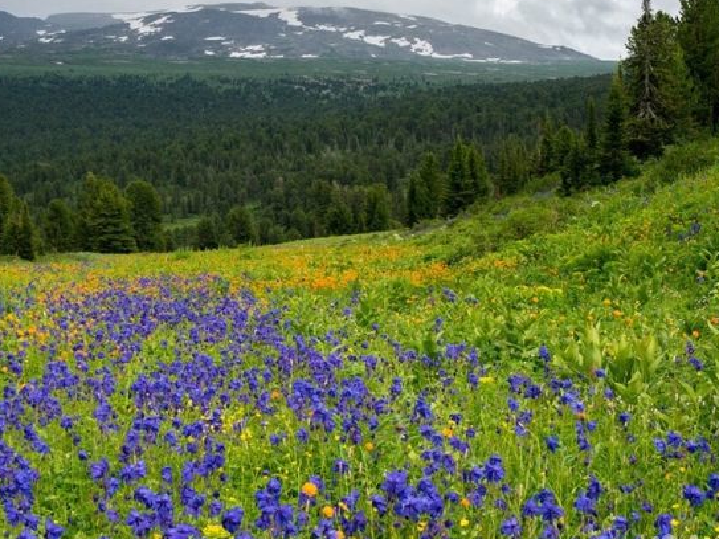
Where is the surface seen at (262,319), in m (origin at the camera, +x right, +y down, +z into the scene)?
(-1.43, 0.75, 10.33)

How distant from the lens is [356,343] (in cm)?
891

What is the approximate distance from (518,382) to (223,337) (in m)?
4.43

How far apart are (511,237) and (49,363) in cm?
1413

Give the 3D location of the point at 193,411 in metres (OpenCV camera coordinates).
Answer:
(-1.44, 1.23, 6.03)

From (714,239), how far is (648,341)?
17.9 ft

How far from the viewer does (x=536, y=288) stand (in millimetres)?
10753

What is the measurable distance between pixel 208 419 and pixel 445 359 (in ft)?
9.32

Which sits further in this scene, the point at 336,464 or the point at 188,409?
the point at 188,409

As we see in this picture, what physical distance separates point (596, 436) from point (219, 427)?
281 cm

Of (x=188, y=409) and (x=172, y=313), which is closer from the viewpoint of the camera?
(x=188, y=409)

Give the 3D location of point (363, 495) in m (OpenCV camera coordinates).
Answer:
(0.02, 1.45, 4.51)

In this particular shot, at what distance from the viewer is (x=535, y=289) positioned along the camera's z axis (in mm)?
10641

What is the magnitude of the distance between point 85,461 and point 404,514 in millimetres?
2569

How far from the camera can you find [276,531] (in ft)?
12.3

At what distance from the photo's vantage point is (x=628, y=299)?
31.3 ft

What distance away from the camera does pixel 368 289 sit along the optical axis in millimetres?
13211

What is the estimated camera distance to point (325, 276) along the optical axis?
16.9 metres

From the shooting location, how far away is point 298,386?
19.7 ft

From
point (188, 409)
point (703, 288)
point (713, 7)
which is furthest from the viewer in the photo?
point (713, 7)

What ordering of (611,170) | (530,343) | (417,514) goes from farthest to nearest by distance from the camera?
1. (611,170)
2. (530,343)
3. (417,514)

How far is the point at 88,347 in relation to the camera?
8576 mm

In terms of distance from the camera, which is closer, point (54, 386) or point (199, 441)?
point (199, 441)
